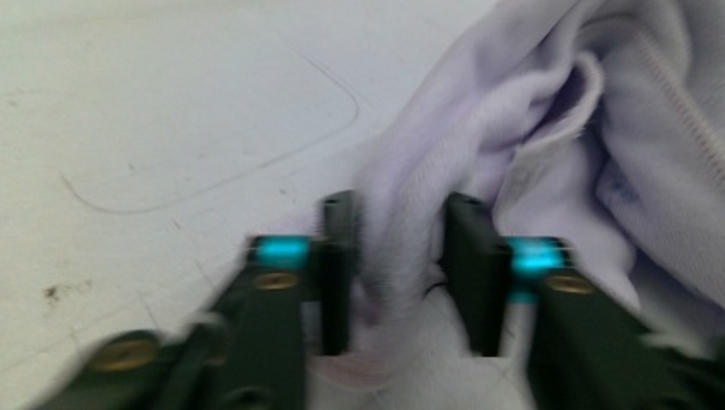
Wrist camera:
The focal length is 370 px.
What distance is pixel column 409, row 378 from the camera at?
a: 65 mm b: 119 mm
b: 119 mm
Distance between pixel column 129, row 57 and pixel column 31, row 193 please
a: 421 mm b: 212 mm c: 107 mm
c: 107 mm
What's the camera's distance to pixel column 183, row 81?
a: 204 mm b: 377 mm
a: 204 mm
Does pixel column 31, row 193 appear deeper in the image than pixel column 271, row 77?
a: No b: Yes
a: No
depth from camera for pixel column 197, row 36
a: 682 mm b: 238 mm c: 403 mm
b: 238 mm
